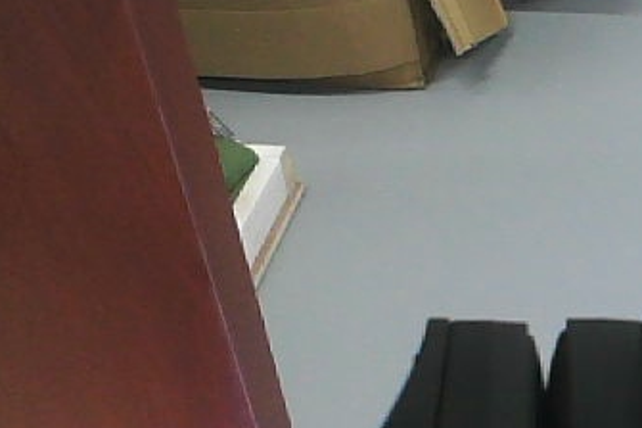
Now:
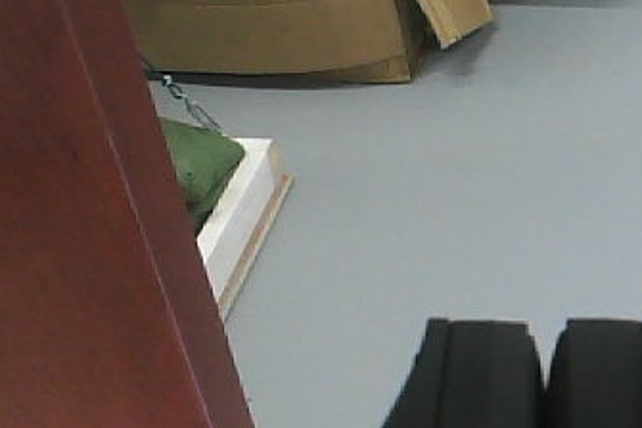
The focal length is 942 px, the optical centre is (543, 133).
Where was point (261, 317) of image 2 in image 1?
[273, 326]
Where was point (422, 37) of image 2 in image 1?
[437, 43]
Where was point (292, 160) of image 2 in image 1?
[304, 167]
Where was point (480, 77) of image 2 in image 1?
[494, 84]
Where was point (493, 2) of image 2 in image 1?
[509, 8]
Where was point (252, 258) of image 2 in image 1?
[266, 261]
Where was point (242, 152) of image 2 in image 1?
[255, 159]
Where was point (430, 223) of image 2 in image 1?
[443, 232]
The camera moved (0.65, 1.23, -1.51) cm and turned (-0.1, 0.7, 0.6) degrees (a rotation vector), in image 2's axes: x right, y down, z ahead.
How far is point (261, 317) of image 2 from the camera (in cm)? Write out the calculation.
Same point in image 1: (273, 326)
Lens distortion: small
Corrected for the turn = (273, 326) rotated by (0.1, -0.7, -0.6) degrees = (263, 328)
Shift in y = 328 - 317 = 11 px
Pixels from centre = 328 - 133 = 195 px
Depth = (focal length · move down - pixels from centre · move ahead) / shift = (942 · 1.23 - 195 · (-1.51)) / 11 = (1158.66 - (-294.45)) / 11 = 1453.11 / 11 = 132.1 cm
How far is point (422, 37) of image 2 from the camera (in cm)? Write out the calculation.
Same point in image 1: (437, 43)
Lens distortion: small
Corrected for the turn = (437, 43) rotated by (0.1, -0.7, -0.6) degrees = (424, 42)
Shift in y = 42 - 37 = 5 px, too small to triangulate
Depth by eye ≈ 189.3 cm
